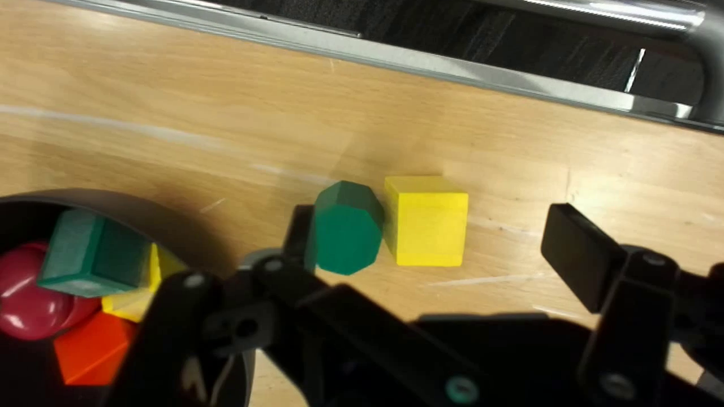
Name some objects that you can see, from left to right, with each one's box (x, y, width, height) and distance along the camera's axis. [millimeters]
black bowl: [0, 189, 234, 217], 242 mm
green cube: [37, 209, 113, 89], 189 mm
orange block: [54, 312, 81, 74], 216 mm
yellow cube: [101, 244, 83, 79], 214 mm
green octagonal block: [314, 181, 71, 94], 196 mm
yellow cube: [384, 176, 84, 90], 201 mm

